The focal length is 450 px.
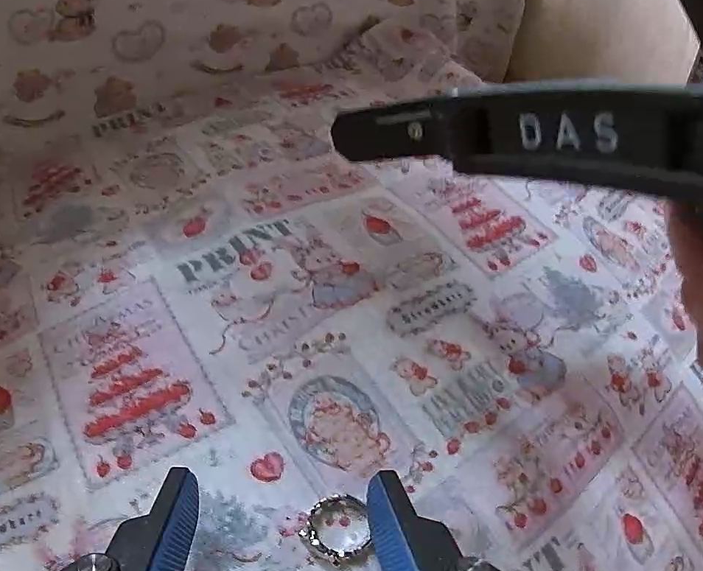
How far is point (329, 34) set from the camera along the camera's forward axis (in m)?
0.33

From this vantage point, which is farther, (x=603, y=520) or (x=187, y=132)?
(x=187, y=132)

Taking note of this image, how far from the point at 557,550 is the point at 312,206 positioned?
0.576 ft

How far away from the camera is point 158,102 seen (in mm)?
283

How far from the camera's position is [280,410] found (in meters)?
0.14

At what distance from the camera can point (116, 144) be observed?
0.25m

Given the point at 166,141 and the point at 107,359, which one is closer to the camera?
the point at 107,359

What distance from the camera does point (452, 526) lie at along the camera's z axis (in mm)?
122

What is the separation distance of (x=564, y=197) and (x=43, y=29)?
317 mm

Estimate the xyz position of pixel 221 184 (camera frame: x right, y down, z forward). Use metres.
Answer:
(-0.063, -0.052, 0.216)

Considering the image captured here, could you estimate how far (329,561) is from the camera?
4.41 inches

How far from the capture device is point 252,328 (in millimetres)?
163

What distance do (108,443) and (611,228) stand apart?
0.897ft

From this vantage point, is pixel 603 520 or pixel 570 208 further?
pixel 570 208

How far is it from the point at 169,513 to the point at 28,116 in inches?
10.64

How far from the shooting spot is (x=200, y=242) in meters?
0.19

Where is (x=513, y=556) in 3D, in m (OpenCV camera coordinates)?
(0.054, 0.080, 0.116)

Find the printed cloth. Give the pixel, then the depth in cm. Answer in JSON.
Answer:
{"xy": [281, 327], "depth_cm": 16.4}
